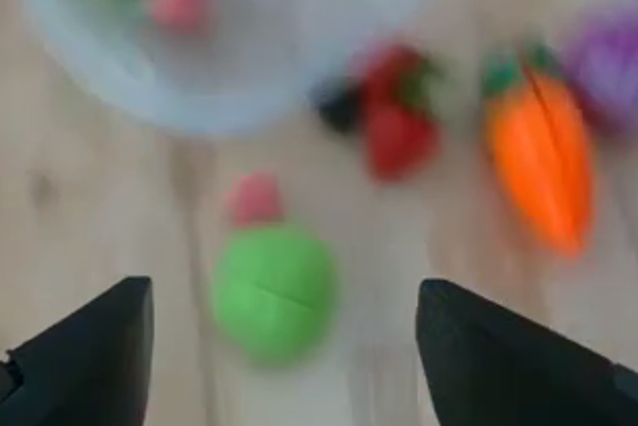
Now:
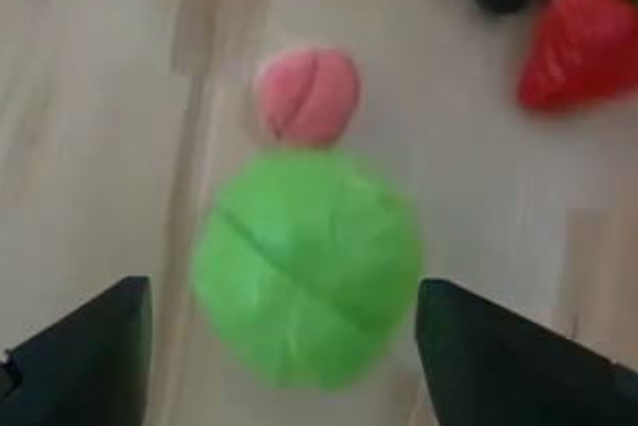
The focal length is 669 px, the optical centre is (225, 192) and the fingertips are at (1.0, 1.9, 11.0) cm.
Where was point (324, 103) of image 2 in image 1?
[261, 202]
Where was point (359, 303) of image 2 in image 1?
[300, 292]
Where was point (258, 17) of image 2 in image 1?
[215, 174]
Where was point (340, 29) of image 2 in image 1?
[265, 168]
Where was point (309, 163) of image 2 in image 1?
[264, 232]
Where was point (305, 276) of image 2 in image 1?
[270, 286]
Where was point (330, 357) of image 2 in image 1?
[293, 322]
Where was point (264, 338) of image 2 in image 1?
[257, 323]
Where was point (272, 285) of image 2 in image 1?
[256, 295]
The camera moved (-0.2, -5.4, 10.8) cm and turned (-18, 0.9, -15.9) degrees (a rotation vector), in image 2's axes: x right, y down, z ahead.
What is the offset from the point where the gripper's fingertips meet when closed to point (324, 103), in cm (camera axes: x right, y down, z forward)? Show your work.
In image 1: (261, 202)
Lens distortion: small
Corrected for the turn = (261, 202) rotated by (18, -0.9, 15.9) degrees = (278, -3)
Shift in y = -3 - 103 = -106 px
Pixels from centre = -3 - 192 = -195 px
Depth = (focal length * move down - pixels from centre * move ahead) / shift = (669 * (-5.4) - (-195) * 10.8) / (-106) = (-3612.6 - (-2106)) / (-106) = -1506.6 / (-106) = 14.2 cm
Right of the camera = (x - centre x) * depth / focal length = (324 - 225) * 14.2 / 669 = 2.1 cm
Down from the camera = (y - centre y) * depth / focal length = (103 - 192) * 14.2 / 669 = -1.9 cm
Offset = (right, down, depth) - fingertips = (2.1, -1.9, 14.2) - (1.0, 1.9, 11.0) = (1.1, -3.8, 3.2) cm
Would closing now pinch that exact spot? no
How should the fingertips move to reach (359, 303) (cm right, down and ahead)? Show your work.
In image 1: (300, 292)
Lens distortion: small
Corrected for the turn = (300, 292) rotated by (18, -0.9, 15.9) degrees = (288, 98)
Shift in y = 98 - 303 = -205 px
Pixels from centre = 98 - 192 = -94 px
Depth = (focal length * move down - pixels from centre * move ahead) / shift = (669 * (-5.4) - (-94) * 10.8) / (-205) = (-3612.6 - (-1015.2)) / (-205) = -2597.4 / (-205) = 12.7 cm
Right of the camera = (x - centre x) * depth / focal length = (359 - 225) * 12.7 / 669 = 2.5 cm
Down from the camera = (y - centre y) * depth / focal length = (303 - 192) * 12.7 / 669 = 2.1 cm
Offset = (right, down, depth) - fingertips = (2.5, 2.1, 12.7) - (1.0, 1.9, 11.0) = (1.5, 0.2, 1.7) cm
Would closing now pinch that exact spot? maybe
